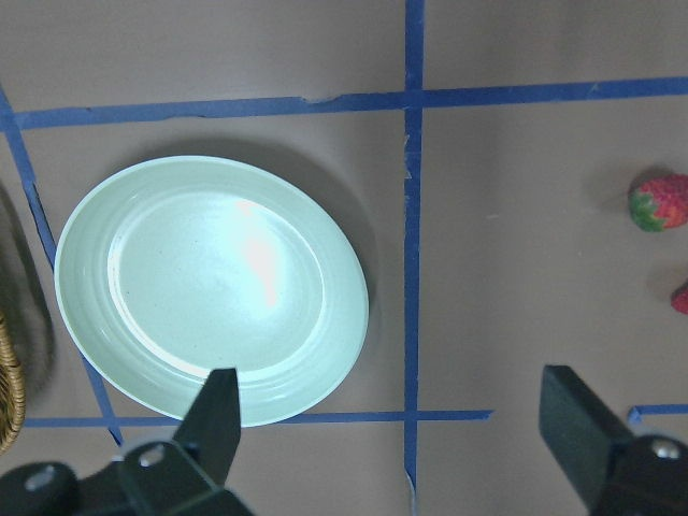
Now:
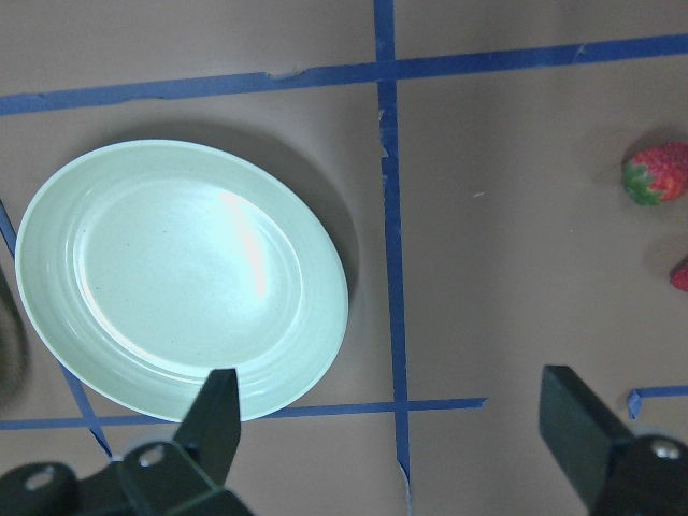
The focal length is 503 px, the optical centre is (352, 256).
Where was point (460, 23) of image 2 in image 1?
[484, 58]
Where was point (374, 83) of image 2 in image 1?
[402, 110]
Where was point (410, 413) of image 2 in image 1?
[419, 422]
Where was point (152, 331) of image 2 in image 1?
[177, 335]
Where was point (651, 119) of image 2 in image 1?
[658, 153]
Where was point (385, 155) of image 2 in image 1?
[408, 177]
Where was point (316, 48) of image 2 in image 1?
[350, 77]
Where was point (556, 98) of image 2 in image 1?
[570, 130]
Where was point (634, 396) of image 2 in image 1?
[634, 413]
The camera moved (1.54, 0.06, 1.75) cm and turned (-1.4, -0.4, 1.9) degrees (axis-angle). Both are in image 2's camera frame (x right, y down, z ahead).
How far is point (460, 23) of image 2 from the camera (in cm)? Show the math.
Same point in image 1: (484, 58)
Lens distortion: small
Without the rotation = (484, 58) rotated by (1.4, 0.4, -1.9) degrees = (482, 39)
Shift in x = 482 - 460 = 22 px
Pixels from centre = 482 - 352 = 130 px
Depth = (focal length * move right - pixels from centre * move ahead) / shift = (503 * 1.54 - 130 * 1.75) / 22 = (774.62 - 227.5) / 22 = 547.12 / 22 = 24.9 cm
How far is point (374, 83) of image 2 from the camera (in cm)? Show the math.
Same point in image 1: (402, 110)
Lens distortion: small
Without the rotation = (402, 110) rotated by (1.4, 0.4, -1.9) degrees = (401, 95)
Shift in x = 401 - 374 = 27 px
Pixels from centre = 401 - 352 = 49 px
Depth = (focal length * move right - pixels from centre * move ahead) / shift = (503 * 1.54 - 49 * 1.75) / 27 = (774.62 - 85.75) / 27 = 688.87 / 27 = 25.5 cm
